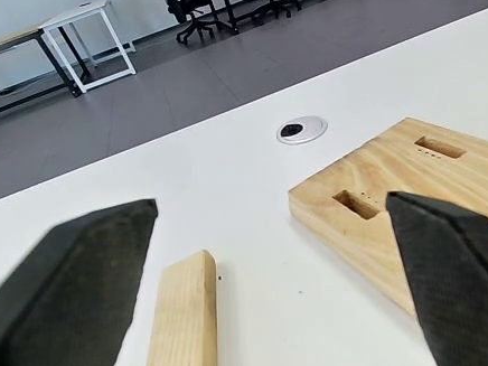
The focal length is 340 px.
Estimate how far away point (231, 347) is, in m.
0.207
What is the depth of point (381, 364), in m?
0.179
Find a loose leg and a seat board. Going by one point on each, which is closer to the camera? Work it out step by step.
Loose leg: at (181, 355), depth: about 18.8 cm
Seat board: at (459, 187), depth: about 22.0 cm
Depths: 18.8 < 22.0
Closer to the camera: loose leg
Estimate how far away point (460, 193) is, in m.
0.216
